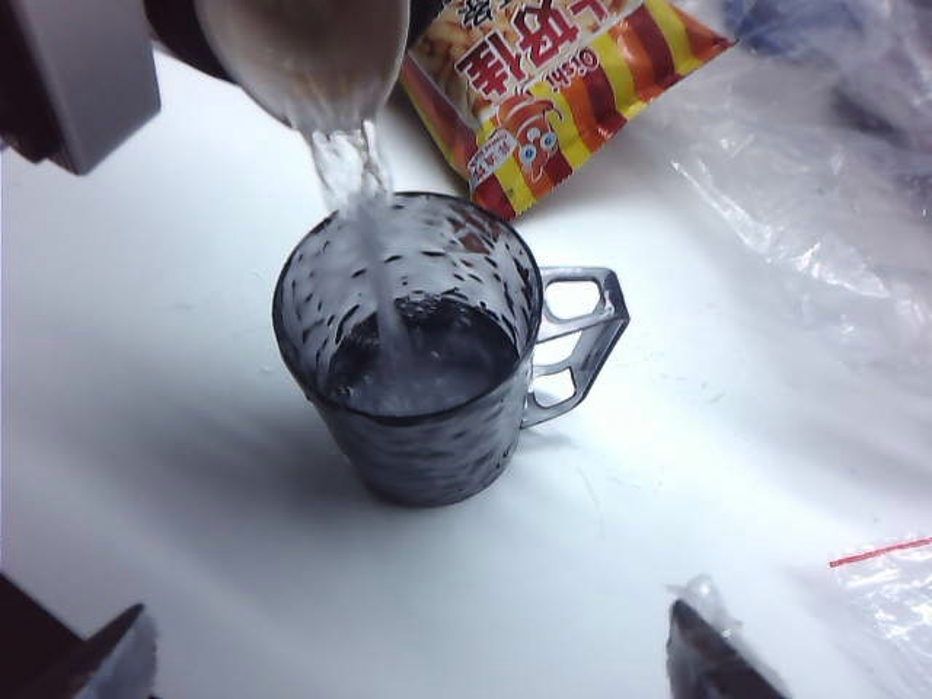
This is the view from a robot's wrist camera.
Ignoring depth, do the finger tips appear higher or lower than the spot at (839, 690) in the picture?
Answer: The finger tips are higher in the picture.
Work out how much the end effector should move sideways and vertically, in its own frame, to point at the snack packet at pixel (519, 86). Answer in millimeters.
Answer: The gripper should go 23 millimeters to the right and 27 millimeters up.
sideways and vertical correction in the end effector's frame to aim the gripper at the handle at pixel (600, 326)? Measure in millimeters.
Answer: The alignment correction needed for the handle at pixel (600, 326) in the end effector's frame is 48 millimeters to the right and 27 millimeters down.
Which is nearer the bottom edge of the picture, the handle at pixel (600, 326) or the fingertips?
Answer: The fingertips are nearer the bottom of the picture than the handle at pixel (600, 326).
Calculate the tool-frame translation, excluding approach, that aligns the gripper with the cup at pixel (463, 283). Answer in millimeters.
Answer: To center the cup at pixel (463, 283) on the tool axis, the gripper moves 2 millimeters to the right and 23 millimeters down.
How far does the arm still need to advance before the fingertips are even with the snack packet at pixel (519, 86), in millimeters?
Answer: About 245 millimeters along the axis.
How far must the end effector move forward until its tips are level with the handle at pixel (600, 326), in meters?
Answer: 0.129 meters.
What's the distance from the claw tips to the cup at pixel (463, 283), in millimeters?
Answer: Distance is 155 millimeters.
